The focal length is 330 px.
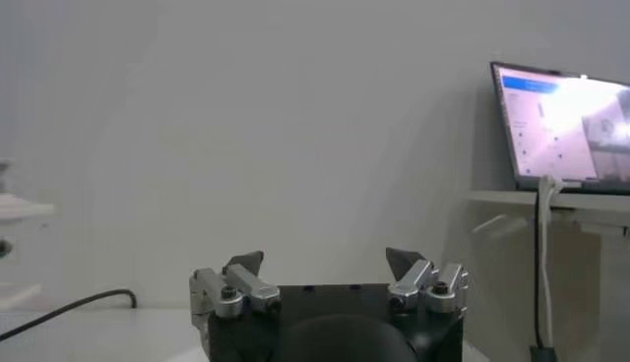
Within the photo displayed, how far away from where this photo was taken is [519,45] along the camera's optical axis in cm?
71.3

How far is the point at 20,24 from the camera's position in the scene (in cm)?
47.3

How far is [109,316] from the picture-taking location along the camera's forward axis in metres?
0.486

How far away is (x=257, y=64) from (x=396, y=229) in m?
0.401

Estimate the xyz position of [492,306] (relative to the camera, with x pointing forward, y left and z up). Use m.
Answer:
(0.675, -0.368, -0.251)

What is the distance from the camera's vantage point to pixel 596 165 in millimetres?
607

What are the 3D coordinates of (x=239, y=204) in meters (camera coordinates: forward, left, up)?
(0.565, 0.135, -0.030)

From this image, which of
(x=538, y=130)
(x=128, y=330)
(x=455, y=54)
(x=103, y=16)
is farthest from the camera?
(x=455, y=54)

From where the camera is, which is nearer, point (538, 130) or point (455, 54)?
point (538, 130)

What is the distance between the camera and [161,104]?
0.532 metres

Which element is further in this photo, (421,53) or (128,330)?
(421,53)

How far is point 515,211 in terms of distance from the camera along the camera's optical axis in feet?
1.747

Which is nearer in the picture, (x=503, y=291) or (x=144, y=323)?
(x=144, y=323)

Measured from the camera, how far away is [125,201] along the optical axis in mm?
523

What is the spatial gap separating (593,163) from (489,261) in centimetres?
26.5

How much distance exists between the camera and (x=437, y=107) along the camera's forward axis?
2.164ft

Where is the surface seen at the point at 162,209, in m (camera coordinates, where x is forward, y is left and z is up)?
(0.537, 0.257, -0.037)

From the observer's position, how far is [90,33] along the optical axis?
0.496m

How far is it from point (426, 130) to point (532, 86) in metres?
0.219

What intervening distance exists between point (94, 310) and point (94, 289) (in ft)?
0.104

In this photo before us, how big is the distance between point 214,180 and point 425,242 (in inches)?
16.65

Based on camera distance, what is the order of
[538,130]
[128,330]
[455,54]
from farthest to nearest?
[455,54]
[538,130]
[128,330]

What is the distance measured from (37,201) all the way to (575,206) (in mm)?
756
